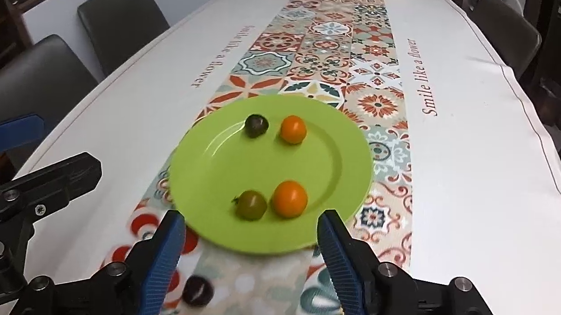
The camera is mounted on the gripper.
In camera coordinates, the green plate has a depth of 31.6 centimeters.
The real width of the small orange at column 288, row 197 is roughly 3.3 centimeters.
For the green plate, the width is 21.3 centimeters.
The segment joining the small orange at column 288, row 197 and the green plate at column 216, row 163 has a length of 10.7 centimeters.
